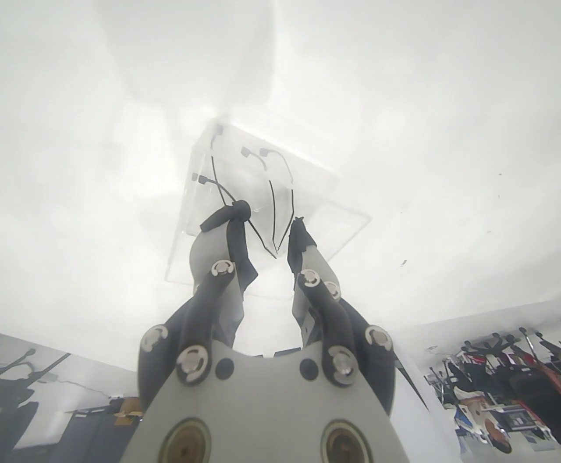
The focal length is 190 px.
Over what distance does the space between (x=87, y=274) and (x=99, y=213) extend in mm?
83

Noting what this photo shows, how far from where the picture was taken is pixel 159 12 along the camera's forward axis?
80mm

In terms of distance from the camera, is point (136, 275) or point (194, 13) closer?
point (194, 13)

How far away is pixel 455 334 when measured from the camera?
2.668 meters

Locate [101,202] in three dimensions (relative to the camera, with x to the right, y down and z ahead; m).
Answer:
(-0.115, -0.019, 0.134)

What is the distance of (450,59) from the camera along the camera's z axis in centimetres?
9.8

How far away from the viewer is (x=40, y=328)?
239 millimetres

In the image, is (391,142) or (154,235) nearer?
(391,142)

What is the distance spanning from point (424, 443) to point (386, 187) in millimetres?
396

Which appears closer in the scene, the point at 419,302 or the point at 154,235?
the point at 154,235

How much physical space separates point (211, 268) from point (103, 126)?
0.097 metres

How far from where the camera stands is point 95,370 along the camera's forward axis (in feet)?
7.358

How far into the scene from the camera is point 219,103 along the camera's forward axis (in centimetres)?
10.2

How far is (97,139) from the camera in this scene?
109 millimetres

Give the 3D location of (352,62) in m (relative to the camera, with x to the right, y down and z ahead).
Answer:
(0.040, -0.082, 0.095)

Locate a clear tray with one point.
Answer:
(346, 219)

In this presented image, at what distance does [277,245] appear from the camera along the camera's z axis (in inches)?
6.91

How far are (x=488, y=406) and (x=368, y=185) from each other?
16.134 ft
